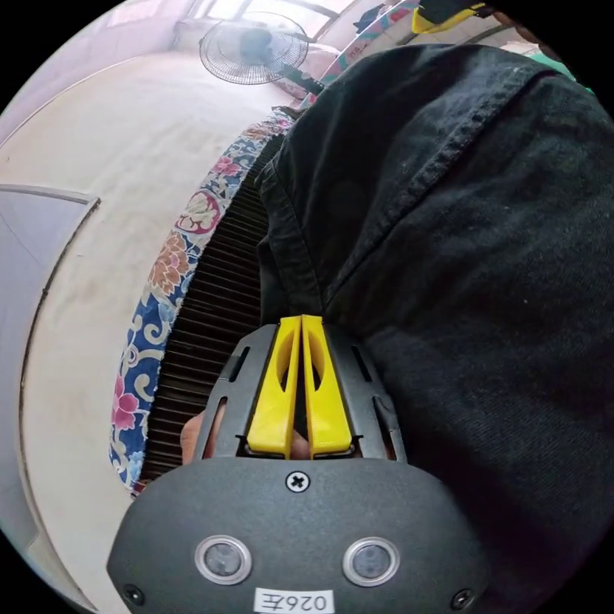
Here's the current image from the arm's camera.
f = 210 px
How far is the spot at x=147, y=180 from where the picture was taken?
39.8 centimetres, roughly.
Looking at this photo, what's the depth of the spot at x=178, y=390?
The spot at x=178, y=390 sits about 26.5 centimetres away.
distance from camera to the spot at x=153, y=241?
Depth: 37.9 centimetres.
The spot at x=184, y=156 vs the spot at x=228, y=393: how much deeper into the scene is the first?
The gap is 39.3 centimetres.
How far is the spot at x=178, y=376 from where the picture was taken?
The depth is 27.1 centimetres.
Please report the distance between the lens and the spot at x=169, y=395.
Estimated at 25.6 centimetres.
